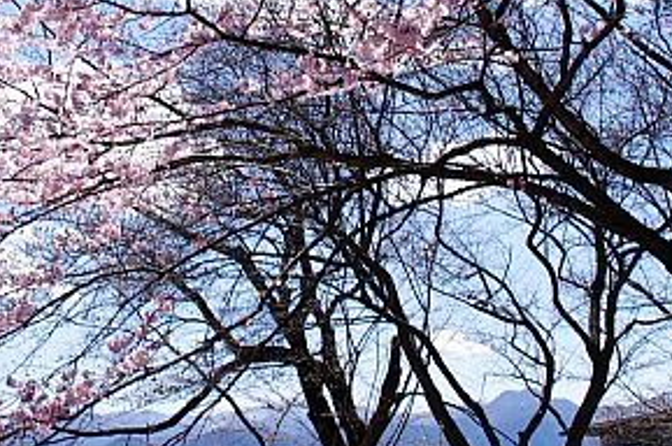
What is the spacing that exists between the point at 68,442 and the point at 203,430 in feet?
4.61

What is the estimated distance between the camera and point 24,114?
6.81 m

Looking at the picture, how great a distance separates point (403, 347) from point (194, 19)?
4.73 m

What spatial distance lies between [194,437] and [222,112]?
14.1 ft

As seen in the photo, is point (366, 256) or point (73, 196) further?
point (366, 256)

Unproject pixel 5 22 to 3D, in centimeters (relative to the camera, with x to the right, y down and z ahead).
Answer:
(-193, -118, 680)

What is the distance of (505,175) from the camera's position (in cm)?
710

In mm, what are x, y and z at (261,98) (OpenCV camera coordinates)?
(-444, -740, 7066)

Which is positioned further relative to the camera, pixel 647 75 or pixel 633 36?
pixel 647 75

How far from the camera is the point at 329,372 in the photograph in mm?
9821

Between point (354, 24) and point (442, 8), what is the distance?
2.32 ft

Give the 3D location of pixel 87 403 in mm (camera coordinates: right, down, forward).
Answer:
(-1747, 1263, 8357)

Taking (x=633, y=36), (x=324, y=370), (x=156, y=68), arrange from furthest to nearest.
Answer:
1. (x=324, y=370)
2. (x=633, y=36)
3. (x=156, y=68)

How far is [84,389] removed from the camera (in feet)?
27.7

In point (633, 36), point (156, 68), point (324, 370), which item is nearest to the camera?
point (156, 68)

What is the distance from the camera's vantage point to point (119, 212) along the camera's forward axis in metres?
9.16

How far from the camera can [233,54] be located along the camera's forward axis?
29.4ft

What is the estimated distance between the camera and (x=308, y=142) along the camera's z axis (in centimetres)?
687

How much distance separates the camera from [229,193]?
9.12 m

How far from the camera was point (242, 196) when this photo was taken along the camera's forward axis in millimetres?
8928

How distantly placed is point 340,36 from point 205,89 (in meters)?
1.83

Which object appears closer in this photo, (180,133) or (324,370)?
(180,133)

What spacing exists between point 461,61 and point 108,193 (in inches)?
89.9
